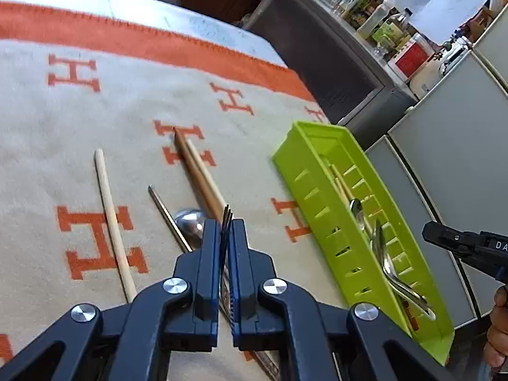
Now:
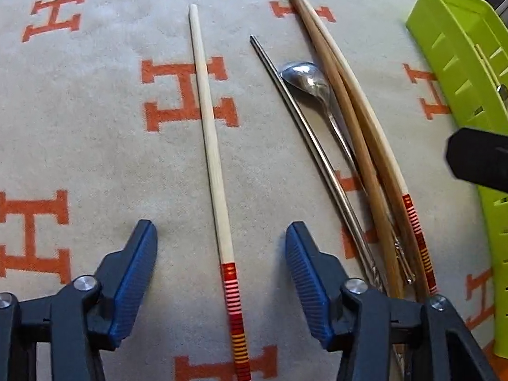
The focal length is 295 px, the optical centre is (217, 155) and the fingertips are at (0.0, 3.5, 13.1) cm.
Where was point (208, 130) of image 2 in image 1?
[126, 278]
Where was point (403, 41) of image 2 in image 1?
[271, 177]
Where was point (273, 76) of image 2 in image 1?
[170, 224]
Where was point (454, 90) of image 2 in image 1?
[314, 214]
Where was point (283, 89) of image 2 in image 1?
[179, 237]
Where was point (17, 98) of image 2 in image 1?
out of view
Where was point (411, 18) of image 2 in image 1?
[278, 154]
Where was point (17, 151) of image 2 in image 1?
out of view
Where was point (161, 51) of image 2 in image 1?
[73, 198]
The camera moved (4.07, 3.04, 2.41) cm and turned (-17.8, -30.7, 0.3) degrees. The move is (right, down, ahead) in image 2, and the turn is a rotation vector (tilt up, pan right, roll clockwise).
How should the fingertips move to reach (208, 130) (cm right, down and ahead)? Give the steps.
Same point in image 1: (126, 278)
Lens distortion: too large to triangulate
Estimated depth ≈ 14.2 cm
Right of the camera = (x − centre x) × depth ÷ focal length = (208 − 217) × 14.2 ÷ 295 = -0.4 cm
Down from the camera = (y − centre y) × depth ÷ focal length = (130 − 155) × 14.2 ÷ 295 = -1.2 cm
Offset = (right, down, depth) − fingertips = (-0.4, -1.2, 14.2) − (0.0, 3.5, 13.1) = (-0.4, -4.7, 1.1) cm
Between the fingers? no
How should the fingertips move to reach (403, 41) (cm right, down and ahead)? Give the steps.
Same point in image 1: (271, 177)
Lens distortion: too large to triangulate
Estimated depth ≈ 18.3 cm
Right of the camera ≈ 14.4 cm
Down from the camera ≈ -8.8 cm
Offset = (right, down, depth) − fingertips = (14.4, -8.8, 18.3) − (0.0, 3.5, 13.1) = (14.4, -12.3, 5.2) cm
Between the fingers? no
